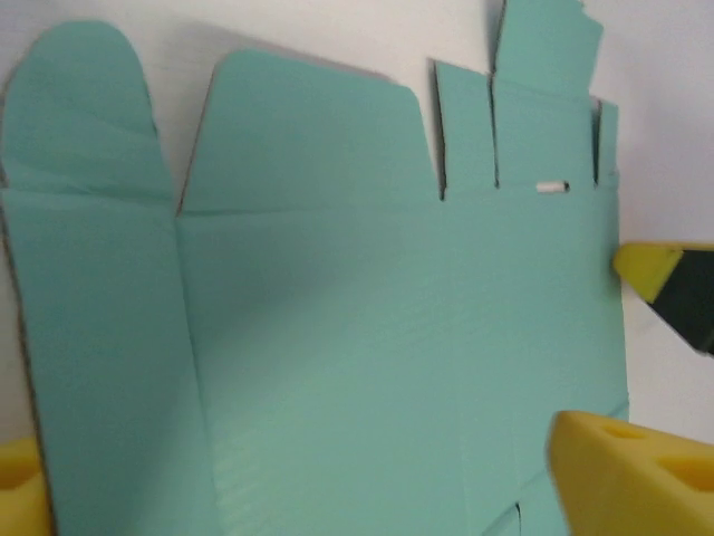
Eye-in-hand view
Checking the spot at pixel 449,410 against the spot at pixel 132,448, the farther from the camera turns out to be the spot at pixel 449,410.
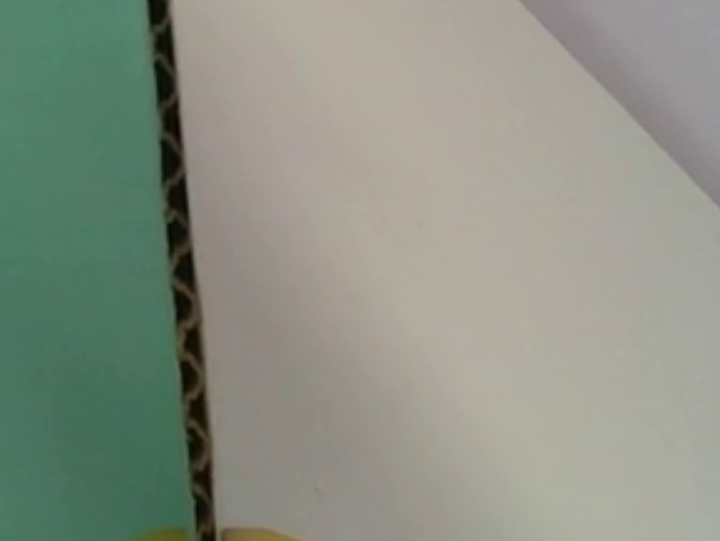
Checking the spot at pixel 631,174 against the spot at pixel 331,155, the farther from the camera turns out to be the spot at pixel 631,174.
